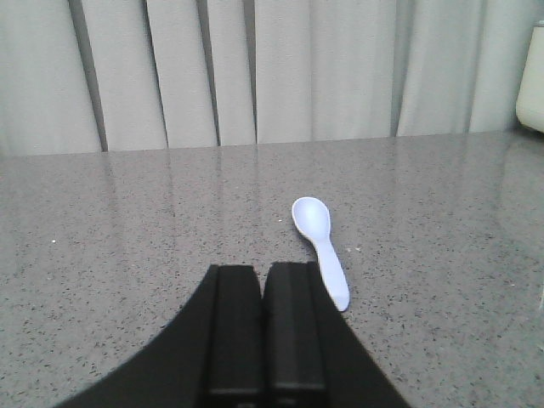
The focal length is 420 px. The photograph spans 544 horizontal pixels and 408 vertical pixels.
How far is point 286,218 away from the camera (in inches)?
17.15

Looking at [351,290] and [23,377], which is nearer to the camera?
[23,377]

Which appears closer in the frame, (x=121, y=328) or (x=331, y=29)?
(x=121, y=328)

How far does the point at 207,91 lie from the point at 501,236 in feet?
1.447

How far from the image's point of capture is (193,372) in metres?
0.067

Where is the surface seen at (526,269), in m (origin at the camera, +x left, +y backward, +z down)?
(-0.213, -0.341, 0.066)

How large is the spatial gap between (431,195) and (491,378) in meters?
0.263

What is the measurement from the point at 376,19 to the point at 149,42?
13.29 inches

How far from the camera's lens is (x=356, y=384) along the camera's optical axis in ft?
0.220

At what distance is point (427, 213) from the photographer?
1.435 ft

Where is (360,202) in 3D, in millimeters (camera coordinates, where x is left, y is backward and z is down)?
(-110, -468, 17)

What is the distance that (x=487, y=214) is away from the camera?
43.1cm

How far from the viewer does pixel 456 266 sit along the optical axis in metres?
0.348

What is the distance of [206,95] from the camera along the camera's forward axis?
2.125 feet

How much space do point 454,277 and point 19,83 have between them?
63.7 centimetres

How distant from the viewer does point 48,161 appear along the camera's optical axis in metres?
0.635

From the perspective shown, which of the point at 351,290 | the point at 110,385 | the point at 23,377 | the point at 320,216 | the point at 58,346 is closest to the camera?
the point at 110,385

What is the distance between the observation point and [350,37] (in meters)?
0.650

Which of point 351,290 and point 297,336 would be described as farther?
point 351,290

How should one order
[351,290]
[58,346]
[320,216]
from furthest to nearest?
[320,216]
[351,290]
[58,346]

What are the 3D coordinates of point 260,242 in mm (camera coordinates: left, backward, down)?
(1, -392, 52)

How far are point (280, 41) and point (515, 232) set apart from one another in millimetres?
403

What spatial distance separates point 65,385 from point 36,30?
1.750ft
